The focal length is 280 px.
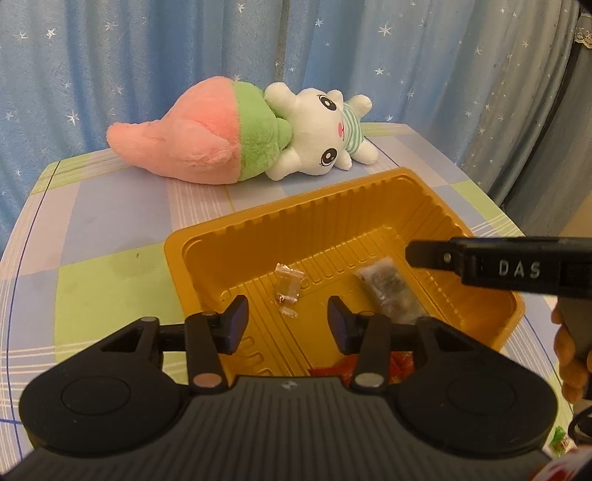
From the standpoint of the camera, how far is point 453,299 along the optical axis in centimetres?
26.3

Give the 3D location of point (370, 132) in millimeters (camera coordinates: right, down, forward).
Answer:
(167, -212, 528)

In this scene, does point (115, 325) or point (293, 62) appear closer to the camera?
point (115, 325)

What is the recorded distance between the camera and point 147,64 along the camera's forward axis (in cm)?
39.4

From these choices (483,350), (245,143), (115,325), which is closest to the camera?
(483,350)

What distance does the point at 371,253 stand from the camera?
0.967ft

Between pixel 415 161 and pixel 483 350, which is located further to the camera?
pixel 415 161

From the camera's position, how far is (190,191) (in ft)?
1.126

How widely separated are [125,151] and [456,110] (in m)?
0.880

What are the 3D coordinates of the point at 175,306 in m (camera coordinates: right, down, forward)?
(-0.105, 0.066, 0.235)

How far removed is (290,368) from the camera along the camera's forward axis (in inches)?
8.13

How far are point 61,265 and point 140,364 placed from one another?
28.4cm

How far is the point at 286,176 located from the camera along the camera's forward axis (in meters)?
0.381

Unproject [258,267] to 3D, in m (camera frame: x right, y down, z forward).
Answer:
(-0.029, 0.030, 0.252)

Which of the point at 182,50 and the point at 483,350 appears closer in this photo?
the point at 483,350

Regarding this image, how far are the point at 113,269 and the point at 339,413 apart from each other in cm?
28.0

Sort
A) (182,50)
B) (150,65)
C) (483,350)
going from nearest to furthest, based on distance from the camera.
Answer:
(483,350) < (150,65) < (182,50)

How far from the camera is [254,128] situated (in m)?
0.288

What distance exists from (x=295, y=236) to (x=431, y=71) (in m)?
0.728

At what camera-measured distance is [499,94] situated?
0.777 meters

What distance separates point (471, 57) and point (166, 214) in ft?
2.898

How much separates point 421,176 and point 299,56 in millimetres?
328

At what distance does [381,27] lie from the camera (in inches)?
17.69
